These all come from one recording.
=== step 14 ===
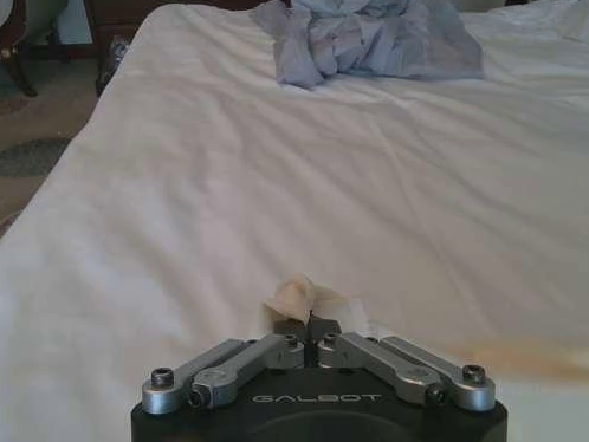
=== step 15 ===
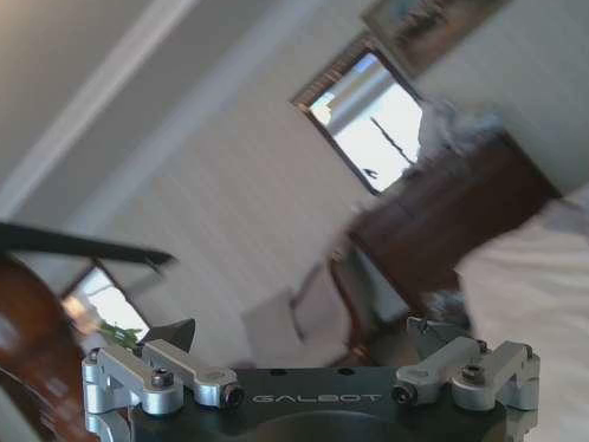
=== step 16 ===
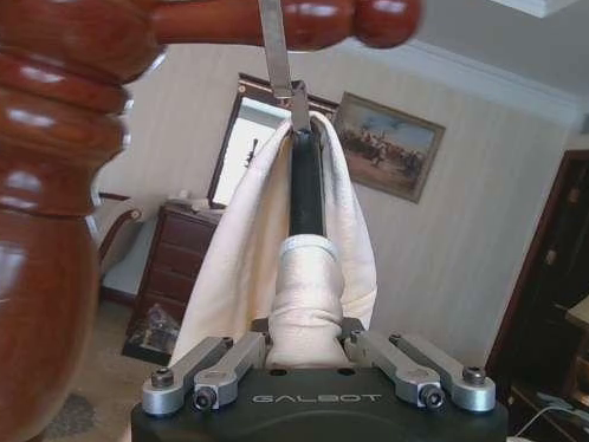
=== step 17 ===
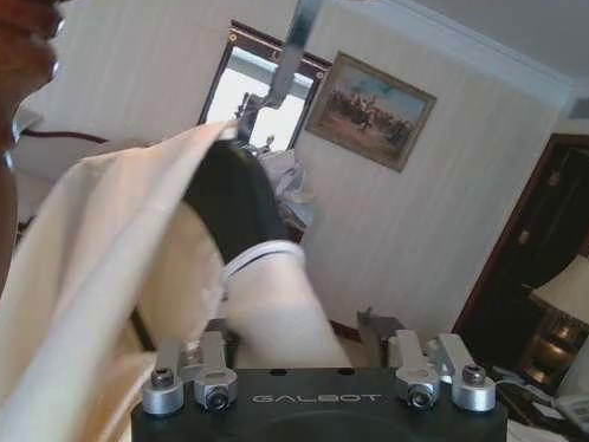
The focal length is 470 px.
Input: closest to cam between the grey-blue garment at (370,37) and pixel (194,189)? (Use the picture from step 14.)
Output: pixel (194,189)
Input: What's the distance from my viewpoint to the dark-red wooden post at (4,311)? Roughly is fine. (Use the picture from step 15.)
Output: 41 cm
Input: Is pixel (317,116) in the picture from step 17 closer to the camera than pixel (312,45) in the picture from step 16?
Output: no
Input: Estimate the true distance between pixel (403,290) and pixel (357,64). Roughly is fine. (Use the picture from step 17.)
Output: 176 cm
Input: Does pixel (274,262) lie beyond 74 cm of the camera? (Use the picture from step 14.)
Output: no
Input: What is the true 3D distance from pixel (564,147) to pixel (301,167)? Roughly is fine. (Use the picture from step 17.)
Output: 194 cm
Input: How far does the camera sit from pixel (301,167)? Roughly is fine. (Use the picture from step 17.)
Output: 304 cm
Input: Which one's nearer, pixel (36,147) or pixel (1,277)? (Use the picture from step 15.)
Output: pixel (1,277)
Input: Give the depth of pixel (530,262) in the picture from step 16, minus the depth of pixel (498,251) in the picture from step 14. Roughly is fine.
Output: 308 cm
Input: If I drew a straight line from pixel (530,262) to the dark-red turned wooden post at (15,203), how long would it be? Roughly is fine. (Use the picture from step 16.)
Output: 385 cm
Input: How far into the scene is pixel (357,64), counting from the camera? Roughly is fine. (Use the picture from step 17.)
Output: 330 cm
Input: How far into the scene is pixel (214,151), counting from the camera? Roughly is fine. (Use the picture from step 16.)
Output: 336 cm
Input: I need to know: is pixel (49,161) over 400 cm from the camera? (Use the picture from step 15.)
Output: no
